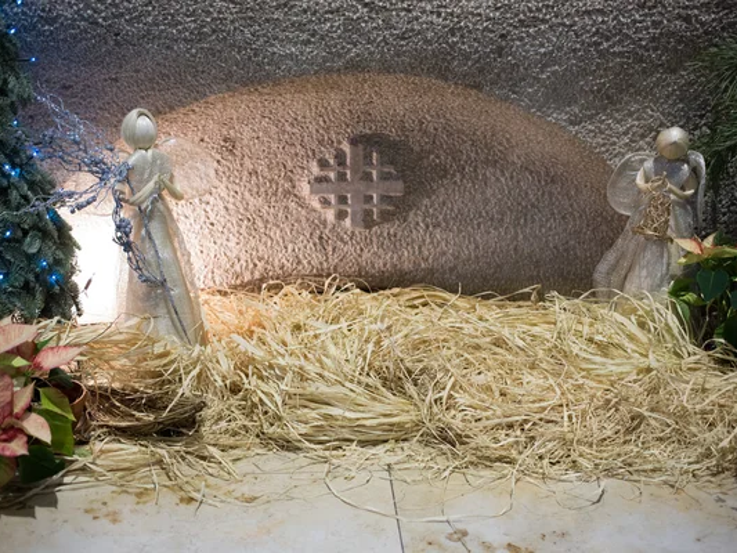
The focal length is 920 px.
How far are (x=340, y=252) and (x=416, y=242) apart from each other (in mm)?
163

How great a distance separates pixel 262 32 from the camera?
5.47 feet

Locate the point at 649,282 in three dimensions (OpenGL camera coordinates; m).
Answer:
(0.52, -0.01, -1.70)

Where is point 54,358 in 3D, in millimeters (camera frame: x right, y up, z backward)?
(-441, -116, -1294)

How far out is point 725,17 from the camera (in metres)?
1.69

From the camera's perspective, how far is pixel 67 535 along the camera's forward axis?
1.15 metres

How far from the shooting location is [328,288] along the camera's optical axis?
194cm

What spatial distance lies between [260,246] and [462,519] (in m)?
0.91

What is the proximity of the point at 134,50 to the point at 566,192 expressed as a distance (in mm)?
894

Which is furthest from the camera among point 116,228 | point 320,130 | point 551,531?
point 320,130

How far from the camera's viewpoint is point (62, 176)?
1757 mm

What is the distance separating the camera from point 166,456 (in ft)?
4.34

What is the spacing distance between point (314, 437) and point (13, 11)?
35.9 inches

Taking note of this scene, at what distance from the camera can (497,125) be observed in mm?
1816

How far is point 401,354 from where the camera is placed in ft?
5.06

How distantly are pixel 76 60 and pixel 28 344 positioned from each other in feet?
1.98

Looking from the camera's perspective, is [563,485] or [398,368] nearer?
[563,485]

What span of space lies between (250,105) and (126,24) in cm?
27

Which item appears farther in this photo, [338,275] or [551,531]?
[338,275]

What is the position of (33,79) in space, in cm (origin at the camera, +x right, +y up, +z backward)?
(-61, 36, -167)

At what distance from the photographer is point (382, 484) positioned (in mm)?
1274

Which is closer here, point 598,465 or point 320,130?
point 598,465

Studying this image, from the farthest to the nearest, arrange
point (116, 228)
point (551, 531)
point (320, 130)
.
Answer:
point (320, 130)
point (116, 228)
point (551, 531)
